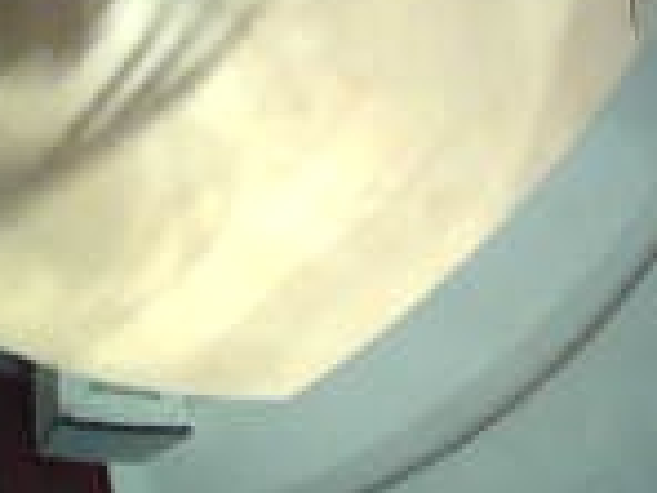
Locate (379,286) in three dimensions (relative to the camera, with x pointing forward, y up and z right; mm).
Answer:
(276, -33, 40)

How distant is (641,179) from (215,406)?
1.267 m

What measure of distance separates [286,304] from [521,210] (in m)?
0.651

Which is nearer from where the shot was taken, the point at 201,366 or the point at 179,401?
the point at 201,366

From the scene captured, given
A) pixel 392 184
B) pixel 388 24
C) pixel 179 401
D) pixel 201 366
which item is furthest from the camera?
pixel 179 401

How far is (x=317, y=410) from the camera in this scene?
85.5cm

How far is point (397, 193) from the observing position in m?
0.196

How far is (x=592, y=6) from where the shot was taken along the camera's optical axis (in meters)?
0.158

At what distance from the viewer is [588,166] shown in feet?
2.028

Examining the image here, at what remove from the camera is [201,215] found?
147mm

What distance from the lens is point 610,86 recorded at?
0.832 feet

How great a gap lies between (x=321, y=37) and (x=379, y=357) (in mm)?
784

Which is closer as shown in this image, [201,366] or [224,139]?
[224,139]

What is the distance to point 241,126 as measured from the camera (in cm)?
12.2

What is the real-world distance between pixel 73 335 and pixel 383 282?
217 mm

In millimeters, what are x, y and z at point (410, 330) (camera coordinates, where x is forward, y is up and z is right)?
(777, -198, 182)

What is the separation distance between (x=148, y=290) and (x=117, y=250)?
34mm

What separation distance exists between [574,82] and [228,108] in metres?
0.273

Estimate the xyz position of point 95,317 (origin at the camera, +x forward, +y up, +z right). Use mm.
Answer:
(171, -49, -127)

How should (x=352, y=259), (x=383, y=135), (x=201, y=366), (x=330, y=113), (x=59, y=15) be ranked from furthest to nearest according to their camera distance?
(x=201, y=366) → (x=352, y=259) → (x=383, y=135) → (x=330, y=113) → (x=59, y=15)

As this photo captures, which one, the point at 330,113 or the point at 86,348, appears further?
the point at 86,348

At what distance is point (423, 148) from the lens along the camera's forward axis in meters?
0.178

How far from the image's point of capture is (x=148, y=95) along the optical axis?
98mm
